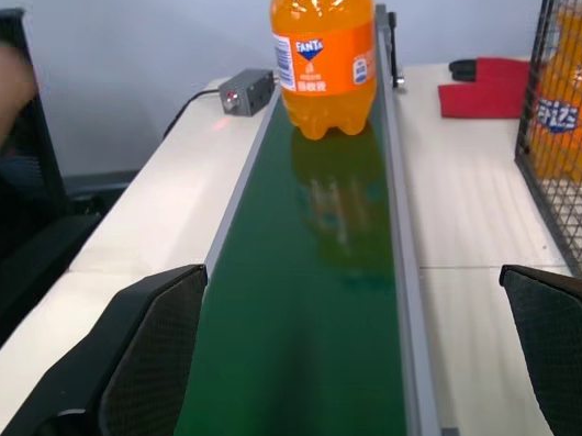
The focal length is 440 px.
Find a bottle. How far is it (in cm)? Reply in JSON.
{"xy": [322, 15], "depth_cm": 25.3}
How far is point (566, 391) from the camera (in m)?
0.076
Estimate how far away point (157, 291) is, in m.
0.077
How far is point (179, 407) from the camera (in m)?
0.079
